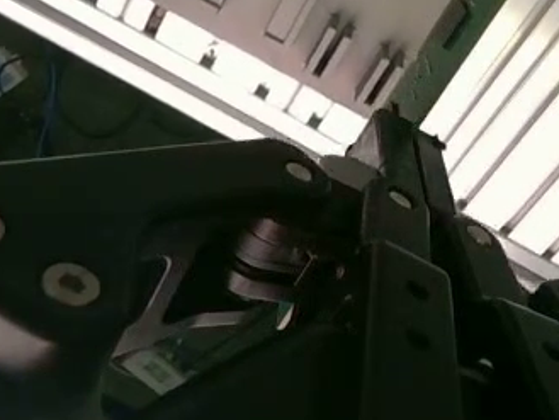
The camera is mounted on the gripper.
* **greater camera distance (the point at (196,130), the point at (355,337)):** the point at (196,130)
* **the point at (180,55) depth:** 17.4 inches
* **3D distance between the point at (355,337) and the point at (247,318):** 1.3 inches
